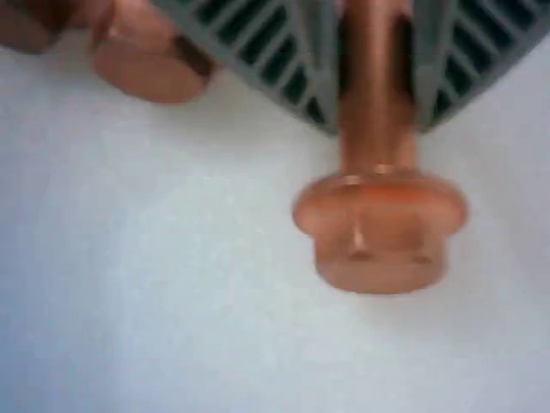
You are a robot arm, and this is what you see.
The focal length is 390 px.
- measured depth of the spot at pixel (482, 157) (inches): 4.9
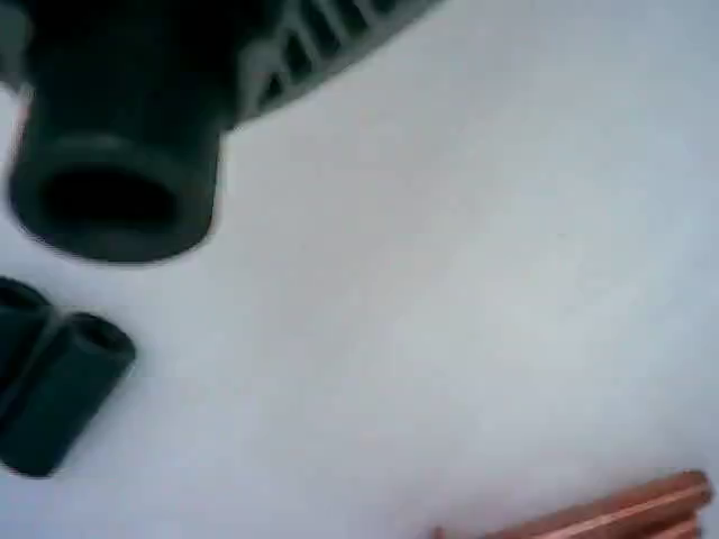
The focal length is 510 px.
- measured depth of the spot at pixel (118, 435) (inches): 8.8
